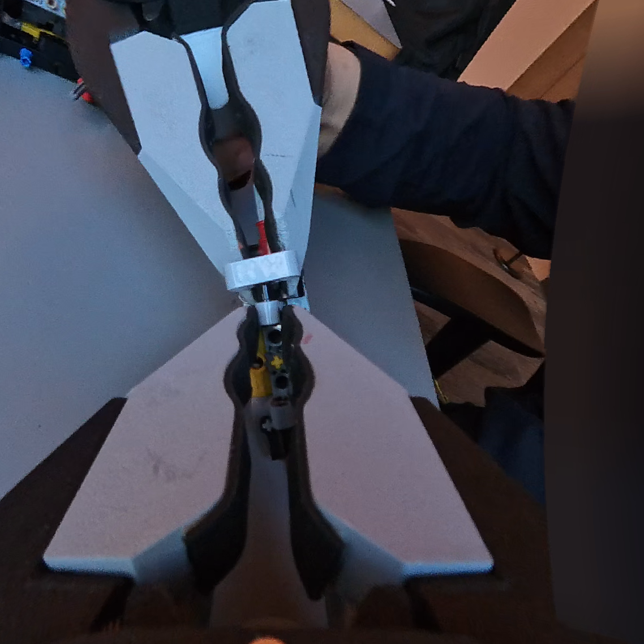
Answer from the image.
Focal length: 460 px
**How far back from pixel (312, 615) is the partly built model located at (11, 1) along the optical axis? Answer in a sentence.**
From the viewpoint, the partly built model located at (11, 1) is farther than pixel (312, 615) by approximately 71 mm.

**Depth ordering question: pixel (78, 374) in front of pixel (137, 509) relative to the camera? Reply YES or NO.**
NO.

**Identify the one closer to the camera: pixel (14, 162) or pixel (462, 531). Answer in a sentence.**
Comparing how far pixel (14, 162) and pixel (462, 531) are from the camera, the nearer is pixel (462, 531).

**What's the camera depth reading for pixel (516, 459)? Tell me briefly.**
The depth of pixel (516, 459) is 318 mm.

